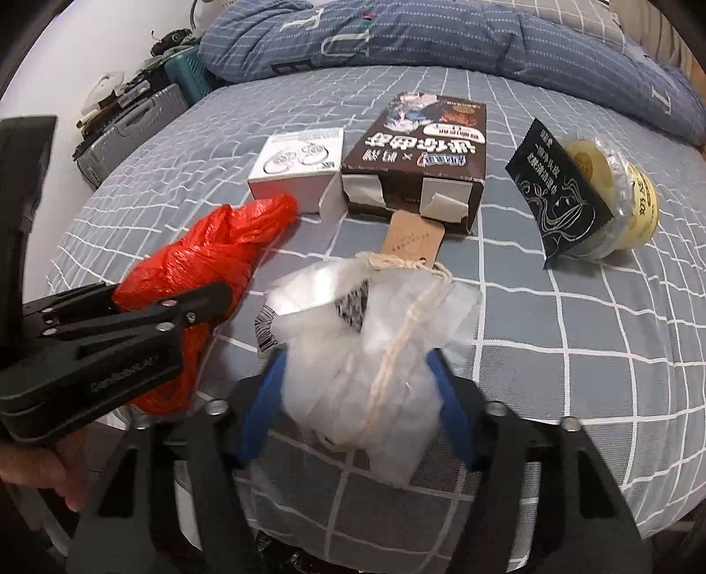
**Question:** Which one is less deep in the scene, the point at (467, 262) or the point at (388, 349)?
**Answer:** The point at (388, 349).

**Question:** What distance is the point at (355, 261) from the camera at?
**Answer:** 134 millimeters.

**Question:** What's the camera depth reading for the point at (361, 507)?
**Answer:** 89 millimeters.

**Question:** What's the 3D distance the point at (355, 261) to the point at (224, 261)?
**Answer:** 78 millimeters.

